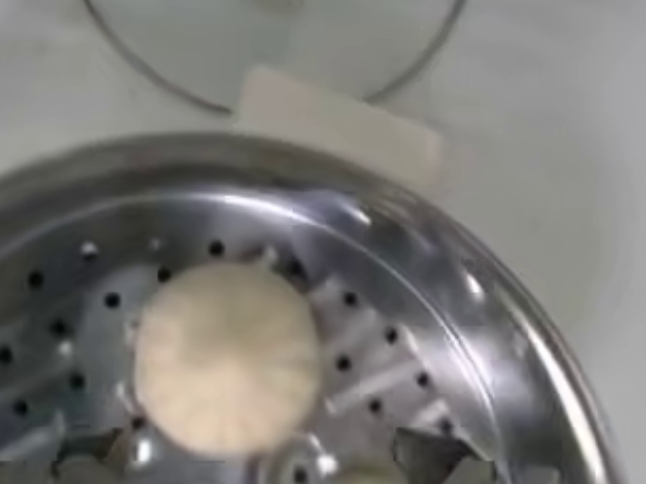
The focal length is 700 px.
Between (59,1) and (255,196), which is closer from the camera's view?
(255,196)

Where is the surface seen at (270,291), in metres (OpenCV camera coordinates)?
(-0.021, 0.019, 0.266)

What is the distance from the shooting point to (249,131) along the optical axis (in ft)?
0.872

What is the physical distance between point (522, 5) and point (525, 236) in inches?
6.65

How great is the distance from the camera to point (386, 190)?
0.254 meters

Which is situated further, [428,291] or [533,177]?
[533,177]

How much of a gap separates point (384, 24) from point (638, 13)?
197 millimetres

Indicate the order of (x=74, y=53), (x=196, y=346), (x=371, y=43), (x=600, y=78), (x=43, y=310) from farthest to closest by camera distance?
(x=600, y=78), (x=371, y=43), (x=74, y=53), (x=43, y=310), (x=196, y=346)

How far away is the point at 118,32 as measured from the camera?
454 millimetres

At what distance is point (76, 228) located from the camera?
27.7 cm

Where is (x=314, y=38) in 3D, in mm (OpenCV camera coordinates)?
(-7, -137, 484)

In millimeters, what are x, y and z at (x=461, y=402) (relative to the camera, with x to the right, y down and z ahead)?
(56, 67, 294)

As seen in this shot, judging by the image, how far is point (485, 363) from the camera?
27.9cm

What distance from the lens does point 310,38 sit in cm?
48.4

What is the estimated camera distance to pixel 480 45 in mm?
521

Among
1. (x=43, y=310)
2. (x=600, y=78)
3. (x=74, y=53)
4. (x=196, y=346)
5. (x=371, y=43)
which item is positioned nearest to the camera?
(x=196, y=346)

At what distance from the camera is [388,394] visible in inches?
11.77

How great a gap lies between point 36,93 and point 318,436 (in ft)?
0.965

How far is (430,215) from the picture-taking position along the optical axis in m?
0.254

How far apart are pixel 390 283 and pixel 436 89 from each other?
25.6cm

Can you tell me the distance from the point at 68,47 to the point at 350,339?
28.7 centimetres

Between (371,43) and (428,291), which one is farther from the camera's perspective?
(371,43)

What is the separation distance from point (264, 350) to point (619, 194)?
1.190ft
